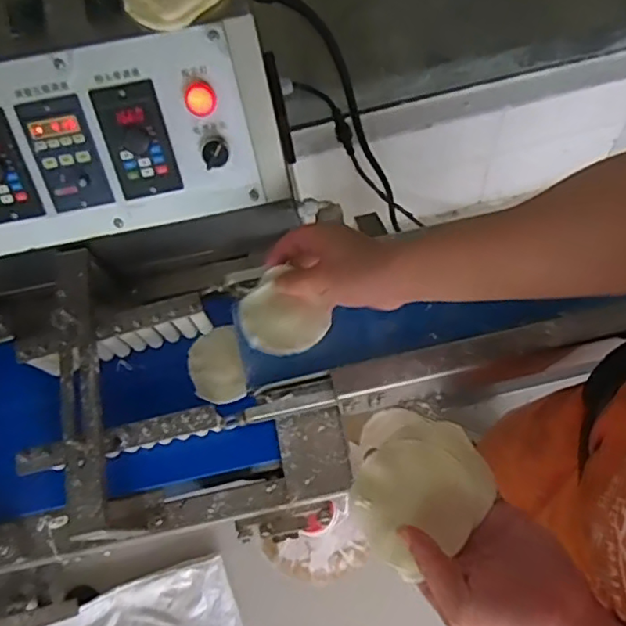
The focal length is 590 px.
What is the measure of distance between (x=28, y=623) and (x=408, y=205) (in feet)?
3.832

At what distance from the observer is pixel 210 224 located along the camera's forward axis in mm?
628

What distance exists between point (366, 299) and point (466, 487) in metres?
0.191

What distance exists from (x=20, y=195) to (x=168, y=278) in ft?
0.606

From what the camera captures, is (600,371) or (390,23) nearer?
(600,371)

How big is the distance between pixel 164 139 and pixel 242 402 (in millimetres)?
273

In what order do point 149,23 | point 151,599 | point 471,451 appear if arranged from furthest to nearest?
point 151,599
point 149,23
point 471,451

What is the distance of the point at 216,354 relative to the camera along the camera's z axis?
66.4 cm

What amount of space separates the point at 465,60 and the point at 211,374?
2.757 feet

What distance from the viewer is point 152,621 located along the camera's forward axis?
1.310m

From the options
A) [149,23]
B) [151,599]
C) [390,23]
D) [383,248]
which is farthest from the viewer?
[151,599]

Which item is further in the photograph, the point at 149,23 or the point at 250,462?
the point at 250,462

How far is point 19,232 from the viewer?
59.8 centimetres

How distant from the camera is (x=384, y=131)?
1.177m

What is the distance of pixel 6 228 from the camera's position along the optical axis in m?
0.595

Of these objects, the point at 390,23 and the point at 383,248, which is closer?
the point at 383,248

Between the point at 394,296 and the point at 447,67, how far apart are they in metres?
0.808

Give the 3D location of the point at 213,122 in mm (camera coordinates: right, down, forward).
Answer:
(-92, -178, 565)

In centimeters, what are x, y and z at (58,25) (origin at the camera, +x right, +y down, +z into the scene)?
(-22.4, -25.4, 54.9)

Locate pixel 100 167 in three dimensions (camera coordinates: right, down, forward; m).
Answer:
(-0.199, -0.136, 0.575)

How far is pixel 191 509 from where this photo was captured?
62.0 cm

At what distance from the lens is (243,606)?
1309 millimetres

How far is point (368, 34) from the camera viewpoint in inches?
44.05
